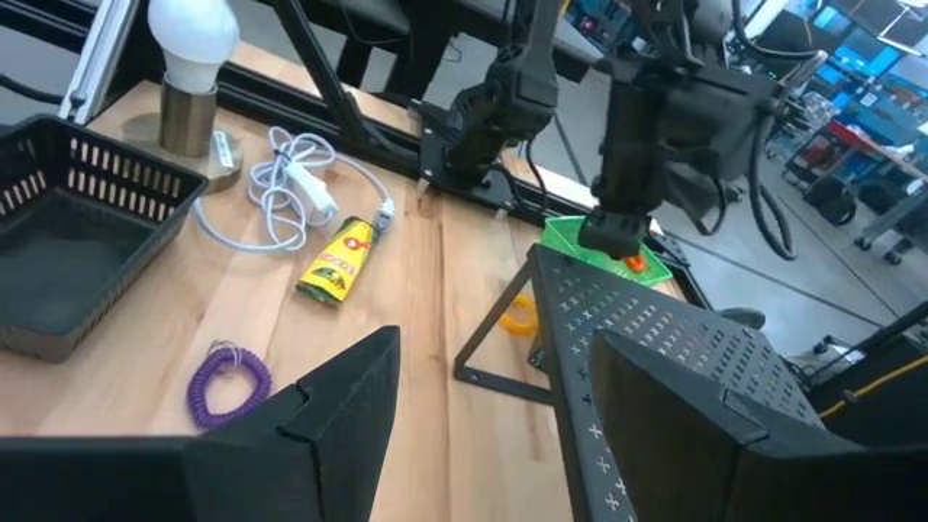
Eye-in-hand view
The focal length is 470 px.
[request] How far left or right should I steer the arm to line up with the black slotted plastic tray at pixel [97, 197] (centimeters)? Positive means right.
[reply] -28.2
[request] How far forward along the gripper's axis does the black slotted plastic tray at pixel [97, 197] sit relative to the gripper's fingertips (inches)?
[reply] 9.7
